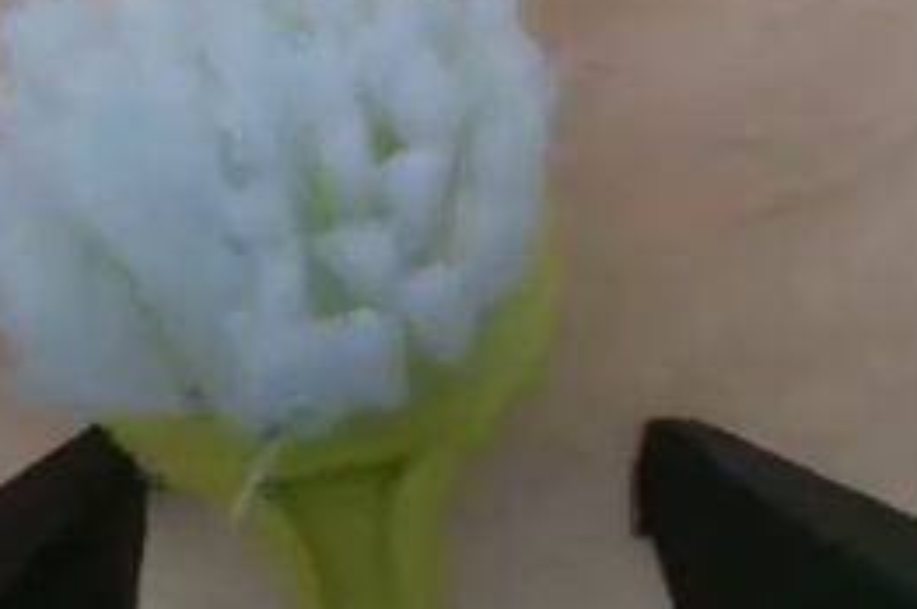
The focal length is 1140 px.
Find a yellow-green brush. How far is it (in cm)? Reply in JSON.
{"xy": [271, 110], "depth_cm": 8.5}
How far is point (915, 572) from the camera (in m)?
0.072
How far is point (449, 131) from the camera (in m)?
0.086
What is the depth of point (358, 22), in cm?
8.7
